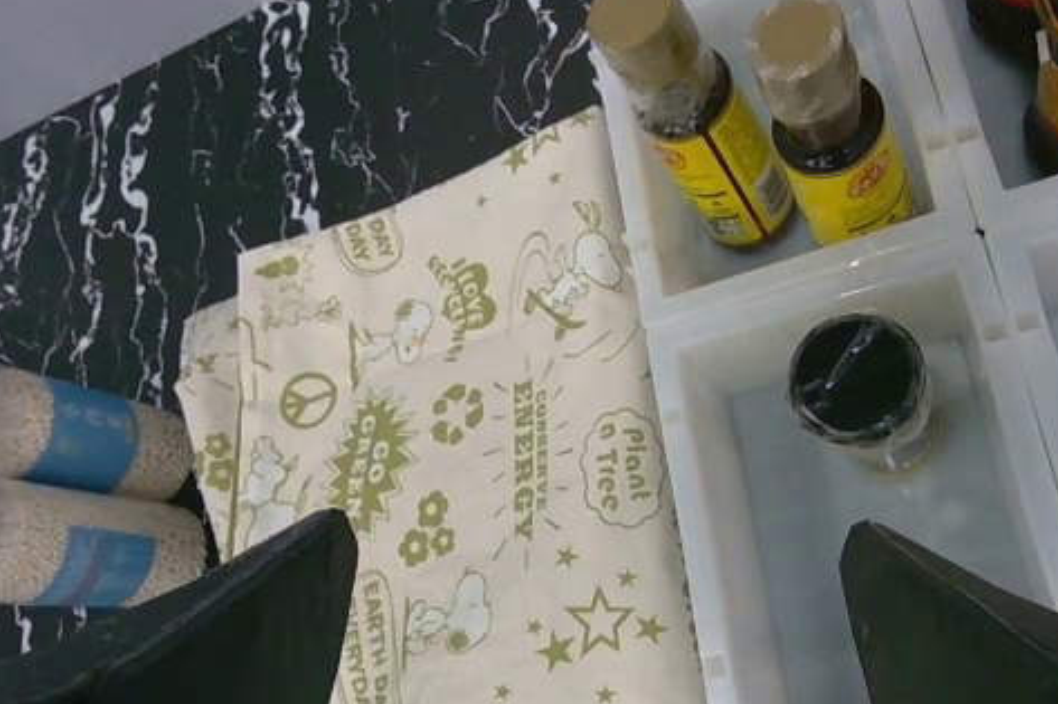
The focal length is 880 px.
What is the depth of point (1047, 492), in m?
0.26
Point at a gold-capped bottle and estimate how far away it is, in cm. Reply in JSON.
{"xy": [696, 117], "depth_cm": 30.3}
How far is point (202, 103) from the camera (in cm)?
58.2
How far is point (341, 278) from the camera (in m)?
0.47
